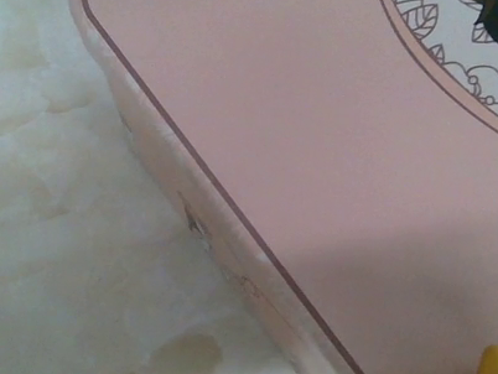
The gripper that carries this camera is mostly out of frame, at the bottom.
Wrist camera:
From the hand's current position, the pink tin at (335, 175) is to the right.
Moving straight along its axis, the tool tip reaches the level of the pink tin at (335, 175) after 3.6 centimeters.
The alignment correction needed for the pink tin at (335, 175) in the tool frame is 2.4 centimeters right and 2.5 centimeters up.
